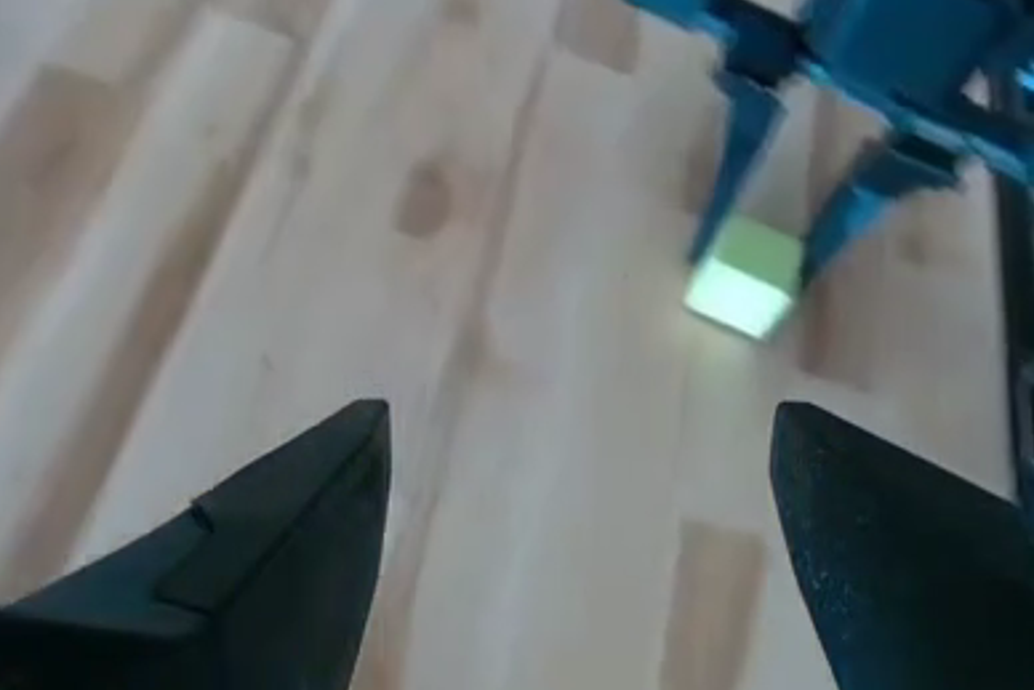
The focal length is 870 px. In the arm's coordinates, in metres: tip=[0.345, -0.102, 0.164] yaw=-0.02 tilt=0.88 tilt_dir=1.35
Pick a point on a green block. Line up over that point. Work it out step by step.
Green block: at (752, 270)
Spot straight below the gripper: (418, 636)
Error right in the picture ≈ 0.112 m
Error up in the picture ≈ 0.124 m
Picture right, in the arm's axes = (cos(yaw), sin(yaw)) = (cos(-0.02), sin(-0.02)) = (1.000, -0.020)
Picture up, in the arm's axes = (-sin(yaw), cos(yaw)) = (0.020, 1.000)
Move = error right · picture right + error up · picture up = 0.112 · (1.000, -0.020) + 0.124 · (0.020, 1.000) = (0.114, 0.122) m
New position = tip + move = (0.345, -0.102) + (0.114, 0.122) = (0.459, 0.020) m
Distance to move = √(0.114² + 0.122²) = 0.167 m
Already lined up (within 0.02 m)? 0.167 ≥ 0.02, so no
